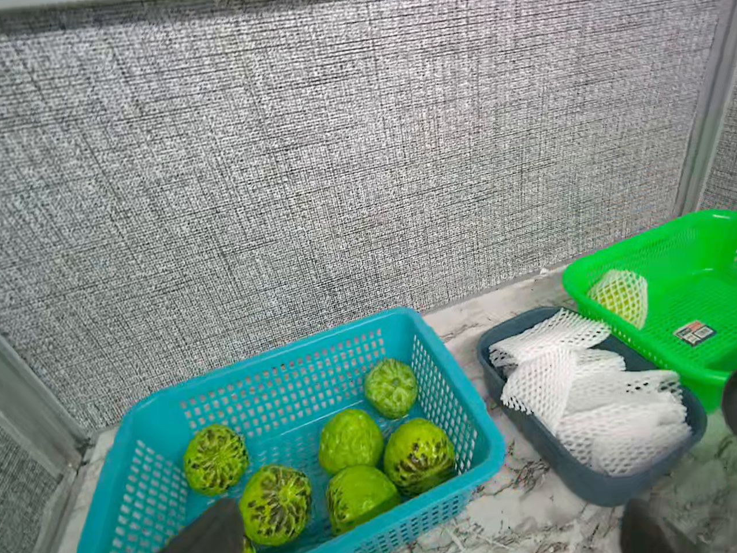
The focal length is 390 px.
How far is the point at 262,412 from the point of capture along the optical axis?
502mm

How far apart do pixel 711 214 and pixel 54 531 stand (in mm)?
1016

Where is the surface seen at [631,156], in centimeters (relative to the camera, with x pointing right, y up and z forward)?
(51.3, 21.9, 70.2)

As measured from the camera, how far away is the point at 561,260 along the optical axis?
0.75m

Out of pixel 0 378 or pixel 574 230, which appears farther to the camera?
pixel 574 230

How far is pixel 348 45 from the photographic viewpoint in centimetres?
50.4

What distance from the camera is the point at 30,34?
1.419 feet

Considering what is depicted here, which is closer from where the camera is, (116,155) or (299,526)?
(299,526)

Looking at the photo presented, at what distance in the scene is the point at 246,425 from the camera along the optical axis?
19.66 inches

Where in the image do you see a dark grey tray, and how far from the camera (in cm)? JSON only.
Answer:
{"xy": [611, 489], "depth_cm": 32.0}

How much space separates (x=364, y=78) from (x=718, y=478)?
1.942ft

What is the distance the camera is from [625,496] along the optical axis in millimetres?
328

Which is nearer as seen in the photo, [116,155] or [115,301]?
[116,155]

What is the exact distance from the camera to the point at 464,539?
1.163 feet

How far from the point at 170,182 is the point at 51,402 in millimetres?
335

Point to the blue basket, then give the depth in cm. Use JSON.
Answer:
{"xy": [484, 441], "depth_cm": 33.1}

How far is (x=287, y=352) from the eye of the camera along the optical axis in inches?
19.26

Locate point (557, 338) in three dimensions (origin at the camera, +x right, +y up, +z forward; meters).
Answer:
(0.221, -0.068, 0.421)

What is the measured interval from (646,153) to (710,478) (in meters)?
0.59
